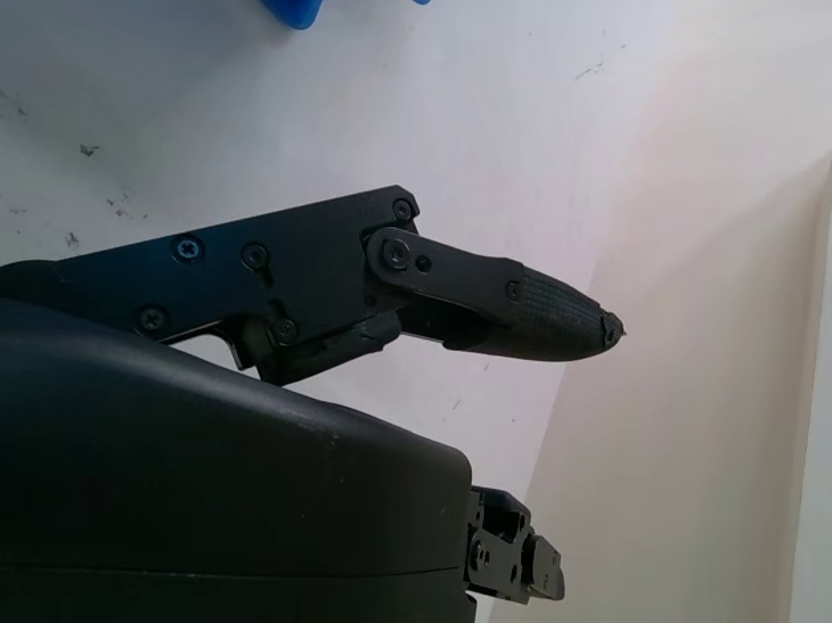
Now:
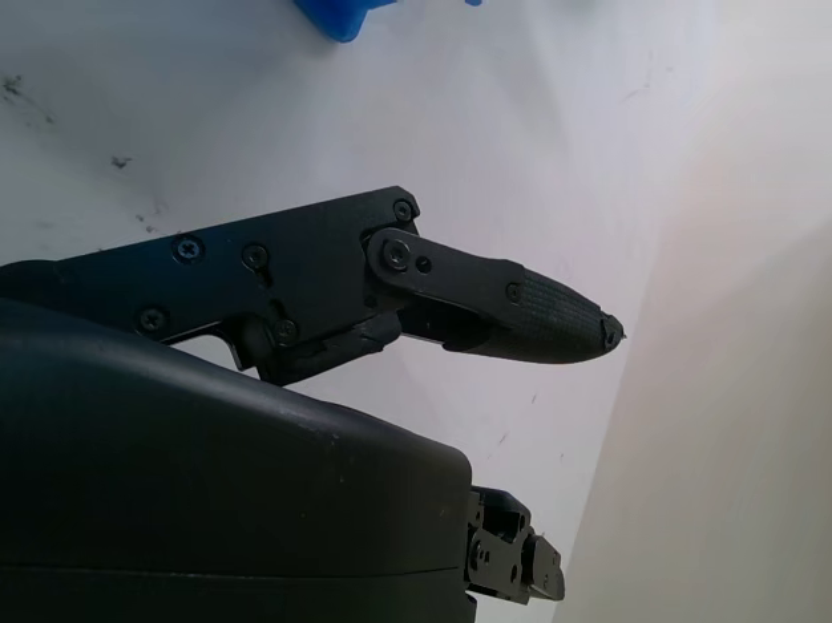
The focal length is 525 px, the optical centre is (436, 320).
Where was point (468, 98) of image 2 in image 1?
[422, 82]
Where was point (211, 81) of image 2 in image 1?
[173, 71]
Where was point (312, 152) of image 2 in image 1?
[272, 137]
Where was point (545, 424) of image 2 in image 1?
[498, 389]
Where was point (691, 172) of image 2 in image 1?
[642, 148]
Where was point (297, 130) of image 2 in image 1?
[256, 117]
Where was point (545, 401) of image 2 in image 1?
[498, 368]
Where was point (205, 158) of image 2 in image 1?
[169, 145]
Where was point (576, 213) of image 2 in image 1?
[528, 190]
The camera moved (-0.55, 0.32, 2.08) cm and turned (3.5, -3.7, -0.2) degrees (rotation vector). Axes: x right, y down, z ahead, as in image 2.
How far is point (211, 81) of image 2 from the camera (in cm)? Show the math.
Match in image 1: (173, 71)
Lens distortion: small
Without the rotation = (173, 71) rotated by (-3.5, 3.7, 0.2) degrees = (221, 115)
Parallax in y = 115 - 81 = 34 px
Pixels from centre = 115 - 320 = -205 px
Depth = (focal length × move down - pixels from centre × move ahead) / parallax = (525 × 0.32 - (-205) × 2.08) / 34 = (168 - (-426.4)) / 34 = 594.4 / 34 = 17.5 cm
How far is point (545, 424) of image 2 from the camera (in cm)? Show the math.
Match in image 1: (498, 389)
Lens distortion: small
Without the rotation = (498, 389) rotated by (-3.5, 3.7, 0.2) degrees = (533, 423)
Parallax in x = 533 - 545 = -12 px
Pixels from centre = 533 - 436 = 97 px
Depth = (focal length × move right - pixels from centre × move ahead) / parallax = (525 × (-0.55) - 97 × 2.08) / (-12) = (-288.75 - 201.76) / (-12) = -490.51 / (-12) = 40.9 cm
